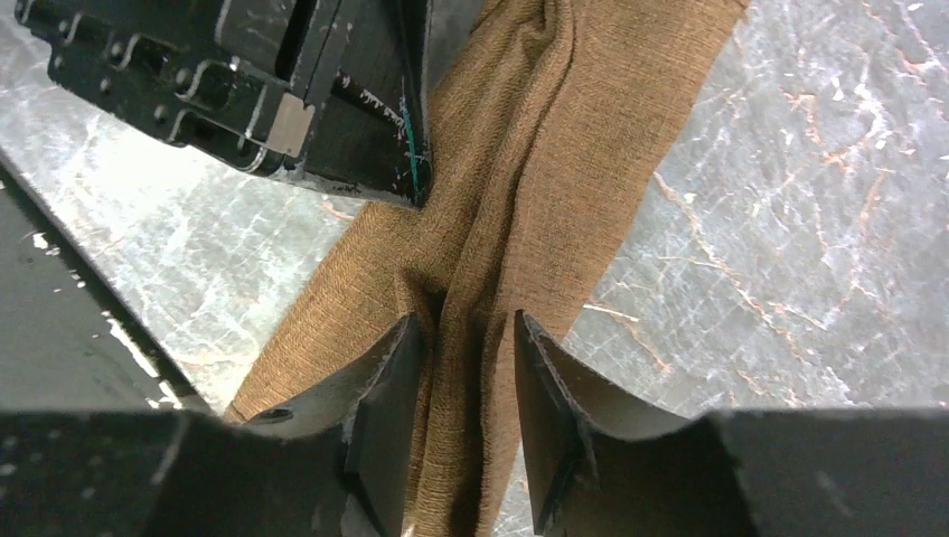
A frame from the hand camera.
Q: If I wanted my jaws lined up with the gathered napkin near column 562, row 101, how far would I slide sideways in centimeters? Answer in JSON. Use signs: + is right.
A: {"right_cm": 3.3}
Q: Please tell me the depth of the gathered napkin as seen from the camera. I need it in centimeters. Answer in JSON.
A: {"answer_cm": 16.8}
